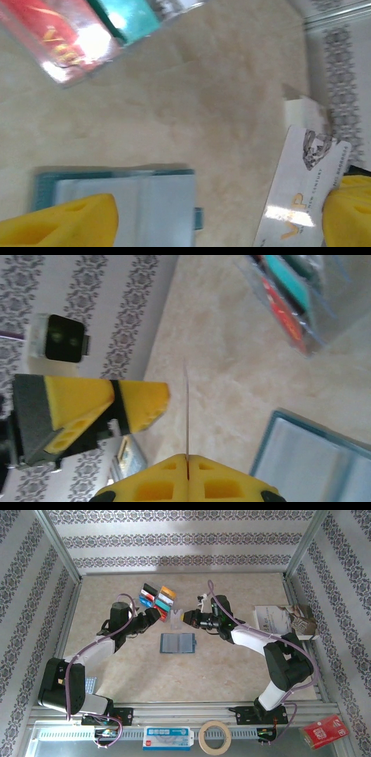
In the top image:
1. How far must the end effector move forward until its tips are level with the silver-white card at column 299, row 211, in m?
0.044
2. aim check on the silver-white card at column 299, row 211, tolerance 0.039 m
no
